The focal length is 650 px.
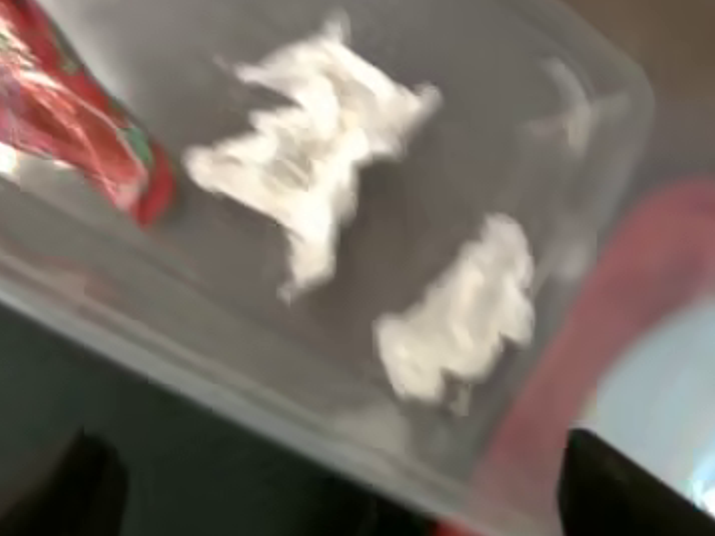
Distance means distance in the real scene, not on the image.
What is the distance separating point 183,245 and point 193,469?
0.086 m

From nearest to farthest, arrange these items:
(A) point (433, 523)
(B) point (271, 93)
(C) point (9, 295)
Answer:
(C) point (9, 295) → (B) point (271, 93) → (A) point (433, 523)

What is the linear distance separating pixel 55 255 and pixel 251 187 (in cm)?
7.5

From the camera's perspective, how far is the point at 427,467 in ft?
0.884

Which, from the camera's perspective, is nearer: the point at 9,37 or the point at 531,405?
the point at 9,37

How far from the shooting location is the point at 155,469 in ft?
0.810

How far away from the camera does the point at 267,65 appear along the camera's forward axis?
0.244 meters

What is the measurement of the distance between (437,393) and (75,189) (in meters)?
0.158

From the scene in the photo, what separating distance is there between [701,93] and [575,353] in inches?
4.55

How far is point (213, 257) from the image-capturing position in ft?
0.800

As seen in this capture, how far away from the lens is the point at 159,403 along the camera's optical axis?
0.245m

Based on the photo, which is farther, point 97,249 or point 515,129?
point 515,129

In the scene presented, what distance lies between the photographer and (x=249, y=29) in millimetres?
243

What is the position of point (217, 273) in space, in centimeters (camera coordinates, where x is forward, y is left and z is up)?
(24.4, 5.3, -0.2)

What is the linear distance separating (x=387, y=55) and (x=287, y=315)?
11.0 cm

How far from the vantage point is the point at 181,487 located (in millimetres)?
250

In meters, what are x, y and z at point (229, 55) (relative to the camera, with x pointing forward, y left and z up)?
(0.241, 0.049, 0.081)

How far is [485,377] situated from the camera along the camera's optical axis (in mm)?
268

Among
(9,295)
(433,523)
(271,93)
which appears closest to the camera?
(9,295)

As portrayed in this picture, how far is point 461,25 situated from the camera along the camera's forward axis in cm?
26.1

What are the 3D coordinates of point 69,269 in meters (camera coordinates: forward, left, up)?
(0.234, 0.105, 0.000)

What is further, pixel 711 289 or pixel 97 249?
pixel 711 289

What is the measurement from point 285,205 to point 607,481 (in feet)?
0.548
